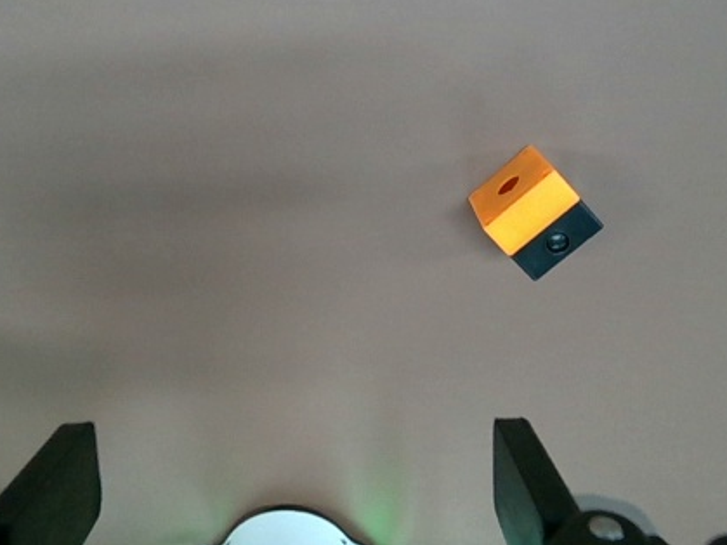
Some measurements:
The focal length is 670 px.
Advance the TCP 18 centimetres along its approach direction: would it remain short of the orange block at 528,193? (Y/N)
Y
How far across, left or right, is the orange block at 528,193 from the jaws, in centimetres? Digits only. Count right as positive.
+16.0
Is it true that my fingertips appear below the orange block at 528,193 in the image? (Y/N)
Y
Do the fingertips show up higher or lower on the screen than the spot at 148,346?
lower
